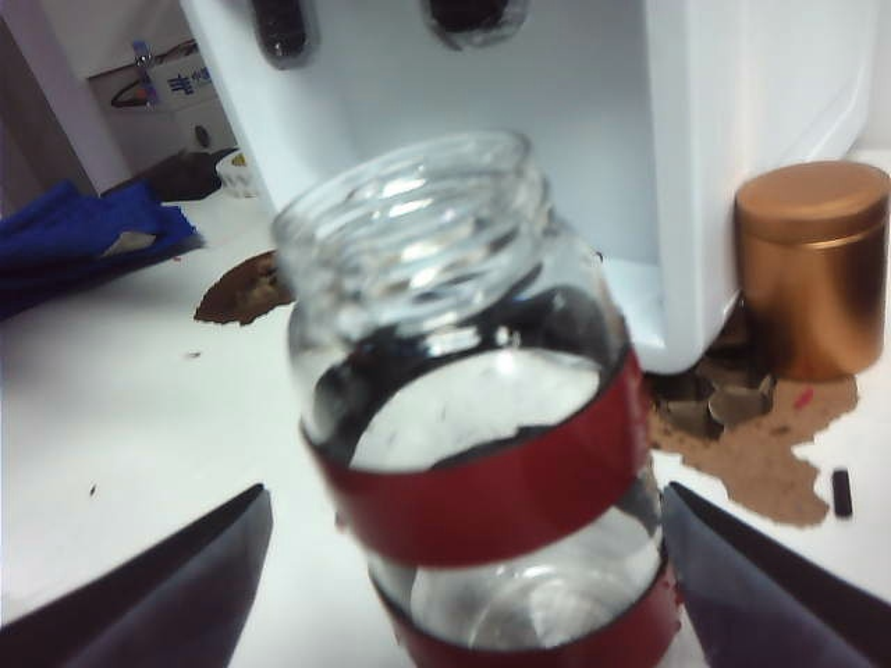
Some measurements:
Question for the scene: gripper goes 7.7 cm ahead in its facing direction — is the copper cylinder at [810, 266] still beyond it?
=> Yes
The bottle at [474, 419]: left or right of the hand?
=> I'd say right.
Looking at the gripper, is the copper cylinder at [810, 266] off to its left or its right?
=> Going by the photo, right.
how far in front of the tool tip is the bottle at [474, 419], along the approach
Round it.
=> 1 cm more.
